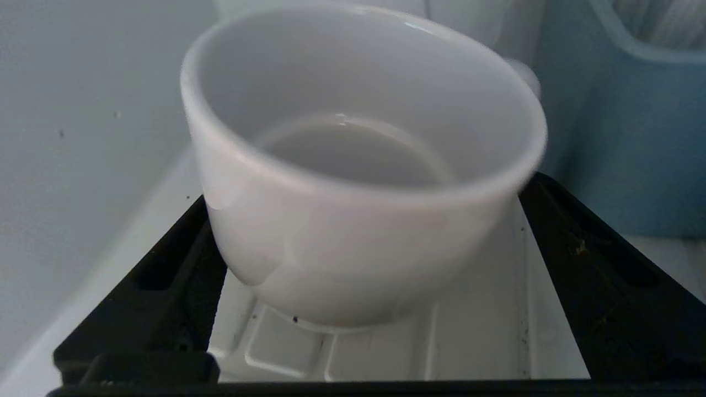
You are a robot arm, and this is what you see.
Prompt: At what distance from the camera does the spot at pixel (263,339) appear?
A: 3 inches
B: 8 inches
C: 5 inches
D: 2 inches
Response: C

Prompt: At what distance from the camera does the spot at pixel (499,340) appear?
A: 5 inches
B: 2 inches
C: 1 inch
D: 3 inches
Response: A

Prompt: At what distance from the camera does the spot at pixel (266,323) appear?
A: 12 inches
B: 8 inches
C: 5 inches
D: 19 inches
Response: C

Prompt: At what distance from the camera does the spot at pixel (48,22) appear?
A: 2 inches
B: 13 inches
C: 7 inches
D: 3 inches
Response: C

